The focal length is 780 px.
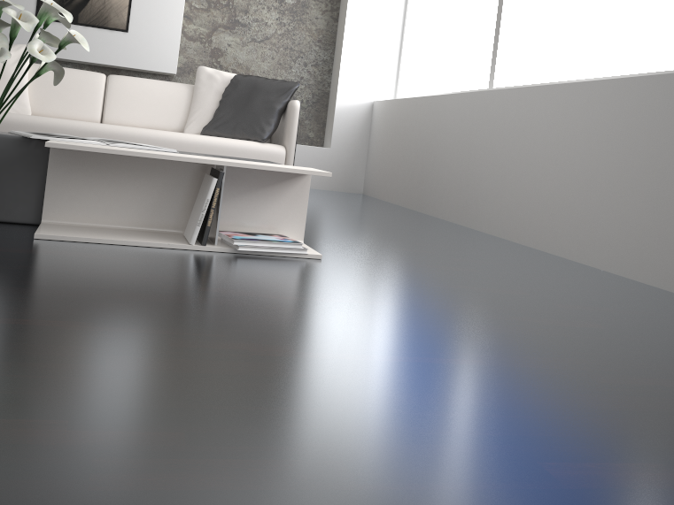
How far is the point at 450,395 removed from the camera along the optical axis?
1410 millimetres

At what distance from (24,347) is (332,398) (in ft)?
1.80

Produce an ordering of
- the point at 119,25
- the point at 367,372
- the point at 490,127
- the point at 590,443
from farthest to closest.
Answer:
the point at 119,25, the point at 490,127, the point at 367,372, the point at 590,443

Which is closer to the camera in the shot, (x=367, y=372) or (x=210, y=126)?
(x=367, y=372)

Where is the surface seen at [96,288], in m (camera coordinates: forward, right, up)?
(1.93, -0.58, -0.08)

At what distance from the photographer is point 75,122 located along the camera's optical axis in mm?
4255

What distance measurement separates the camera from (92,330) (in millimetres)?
1560

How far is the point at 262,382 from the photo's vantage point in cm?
136

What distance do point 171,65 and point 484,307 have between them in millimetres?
5046

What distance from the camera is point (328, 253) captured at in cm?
302

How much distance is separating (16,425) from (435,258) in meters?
2.33

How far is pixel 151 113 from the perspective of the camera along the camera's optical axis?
4.89 metres

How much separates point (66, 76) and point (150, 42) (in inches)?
75.3

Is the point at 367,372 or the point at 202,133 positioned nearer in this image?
the point at 367,372

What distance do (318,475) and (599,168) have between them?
2904 millimetres

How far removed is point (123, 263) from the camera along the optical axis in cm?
231

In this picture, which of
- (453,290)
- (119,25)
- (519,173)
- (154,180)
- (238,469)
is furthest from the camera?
(119,25)

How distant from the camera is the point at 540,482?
3.54 feet

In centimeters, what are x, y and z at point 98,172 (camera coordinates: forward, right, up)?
(284, -87, 29)

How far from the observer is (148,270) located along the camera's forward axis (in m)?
2.25

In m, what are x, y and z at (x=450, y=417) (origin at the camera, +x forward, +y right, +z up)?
(1.30, 0.18, -0.26)

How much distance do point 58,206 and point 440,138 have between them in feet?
10.6

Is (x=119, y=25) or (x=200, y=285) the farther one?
(x=119, y=25)
